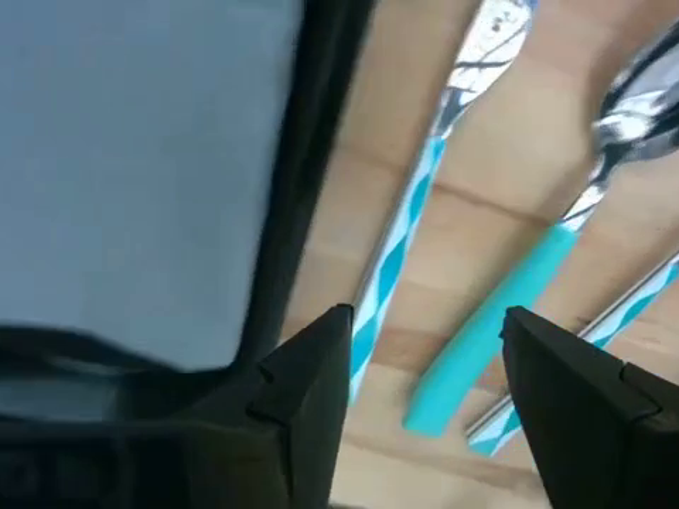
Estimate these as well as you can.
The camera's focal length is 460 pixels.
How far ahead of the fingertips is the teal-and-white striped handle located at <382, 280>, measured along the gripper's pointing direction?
Approx. 0.067 metres.
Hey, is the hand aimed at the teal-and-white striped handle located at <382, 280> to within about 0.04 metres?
yep
